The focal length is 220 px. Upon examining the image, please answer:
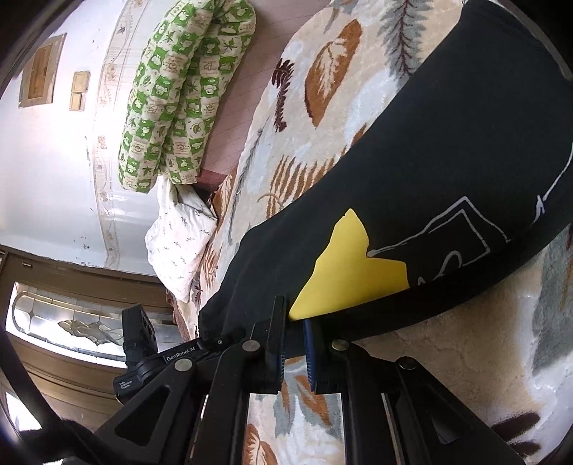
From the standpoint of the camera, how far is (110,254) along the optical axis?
1.024m

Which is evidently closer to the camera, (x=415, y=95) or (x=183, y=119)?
(x=415, y=95)

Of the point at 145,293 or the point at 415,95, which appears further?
the point at 145,293

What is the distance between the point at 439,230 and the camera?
82 mm

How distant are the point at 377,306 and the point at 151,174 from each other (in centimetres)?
50.6

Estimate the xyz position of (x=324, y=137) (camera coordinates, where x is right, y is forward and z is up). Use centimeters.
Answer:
(3.0, 19.0, 10.2)

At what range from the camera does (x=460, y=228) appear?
0.074 meters

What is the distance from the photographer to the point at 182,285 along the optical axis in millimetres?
634

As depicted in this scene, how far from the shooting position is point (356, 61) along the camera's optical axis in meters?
0.153

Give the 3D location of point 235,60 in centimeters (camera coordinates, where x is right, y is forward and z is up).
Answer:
(-10.8, 29.8, 35.3)

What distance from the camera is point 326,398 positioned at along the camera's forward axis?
0.432ft

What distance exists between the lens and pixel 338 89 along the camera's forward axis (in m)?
0.176

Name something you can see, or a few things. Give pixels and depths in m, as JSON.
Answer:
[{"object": "white pillow", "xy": [179, 247], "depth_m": 0.551}, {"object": "pants", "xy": [448, 161], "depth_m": 0.076}, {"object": "green-patterned quilt", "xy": [179, 89], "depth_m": 0.289}]

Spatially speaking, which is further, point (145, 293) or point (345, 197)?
point (145, 293)

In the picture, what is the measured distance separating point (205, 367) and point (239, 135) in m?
0.505

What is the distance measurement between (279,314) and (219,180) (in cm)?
52.6

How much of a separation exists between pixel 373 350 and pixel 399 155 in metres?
0.109

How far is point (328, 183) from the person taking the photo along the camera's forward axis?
145 mm
